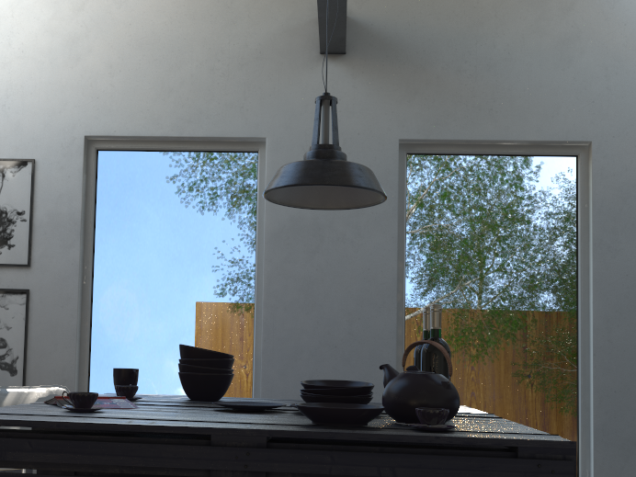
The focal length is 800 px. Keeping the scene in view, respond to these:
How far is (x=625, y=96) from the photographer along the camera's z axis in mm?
4283

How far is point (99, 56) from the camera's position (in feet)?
14.4

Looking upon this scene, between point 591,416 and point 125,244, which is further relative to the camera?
point 125,244

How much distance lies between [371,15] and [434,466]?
3.11 metres

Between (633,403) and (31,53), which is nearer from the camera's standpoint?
(633,403)

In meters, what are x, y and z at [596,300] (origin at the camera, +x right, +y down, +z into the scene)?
(1.40, 0.32, 4.12)

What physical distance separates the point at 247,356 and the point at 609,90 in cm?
233

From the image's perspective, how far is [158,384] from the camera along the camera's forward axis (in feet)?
13.8

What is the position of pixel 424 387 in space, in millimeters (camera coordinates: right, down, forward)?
(272, 388, 2084)

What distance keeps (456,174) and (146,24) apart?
1837 mm

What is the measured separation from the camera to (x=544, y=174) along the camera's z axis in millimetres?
4305

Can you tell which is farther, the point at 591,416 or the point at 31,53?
the point at 31,53

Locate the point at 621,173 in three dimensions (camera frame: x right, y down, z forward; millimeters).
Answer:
(1547, -325, 4222)

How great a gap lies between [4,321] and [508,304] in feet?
8.71

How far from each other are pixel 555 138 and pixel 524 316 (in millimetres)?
932

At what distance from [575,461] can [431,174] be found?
268 cm

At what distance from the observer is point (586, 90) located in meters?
4.29

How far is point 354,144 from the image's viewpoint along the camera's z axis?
14.0 ft

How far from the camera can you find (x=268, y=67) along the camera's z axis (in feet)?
14.3

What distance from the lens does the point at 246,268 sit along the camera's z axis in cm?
428

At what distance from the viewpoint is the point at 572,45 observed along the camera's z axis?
4.33 m
